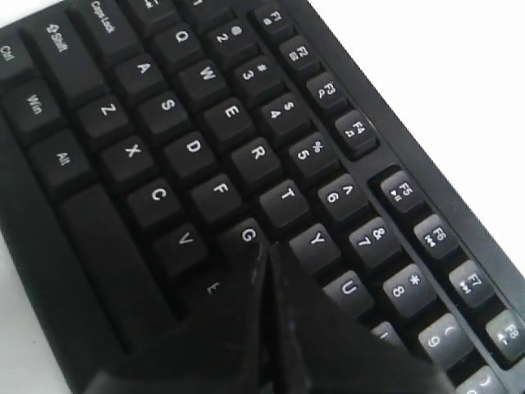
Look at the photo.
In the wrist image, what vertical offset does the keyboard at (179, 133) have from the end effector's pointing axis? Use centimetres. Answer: Up 3.8 cm.
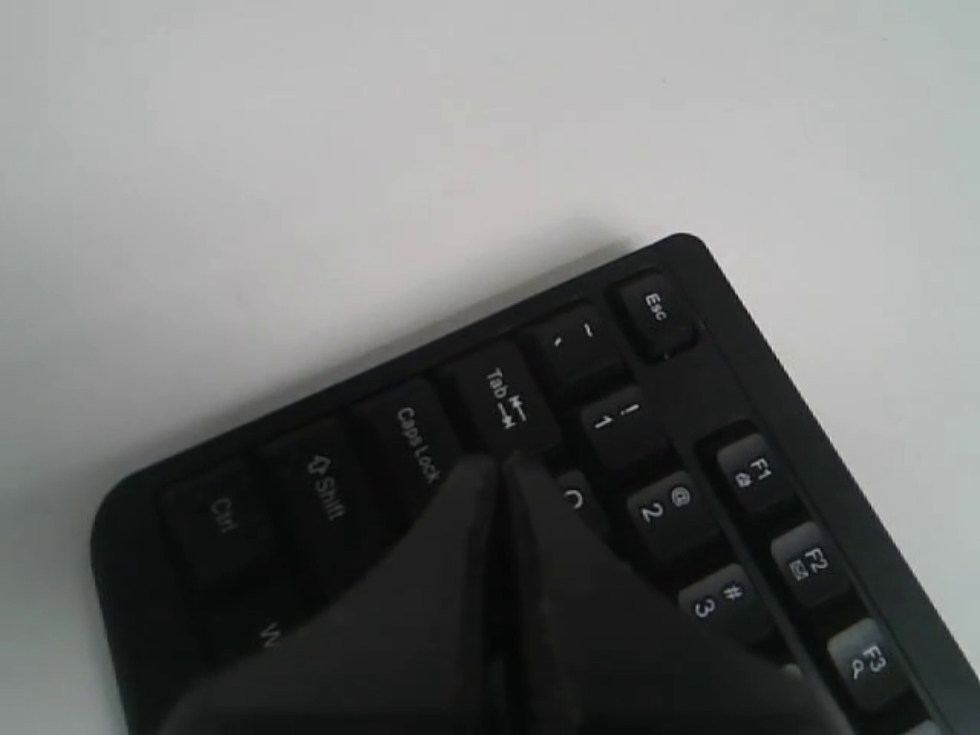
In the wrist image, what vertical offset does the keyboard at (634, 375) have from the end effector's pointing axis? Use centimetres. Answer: Up 1.1 cm.
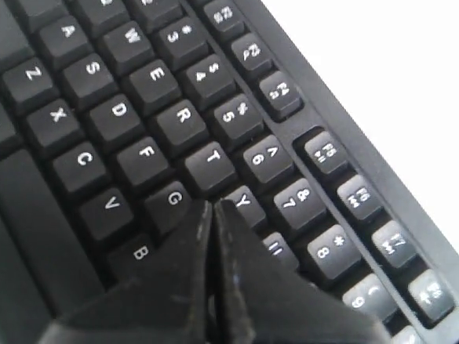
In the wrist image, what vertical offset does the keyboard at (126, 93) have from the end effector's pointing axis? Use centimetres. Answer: Up 4.0 cm.
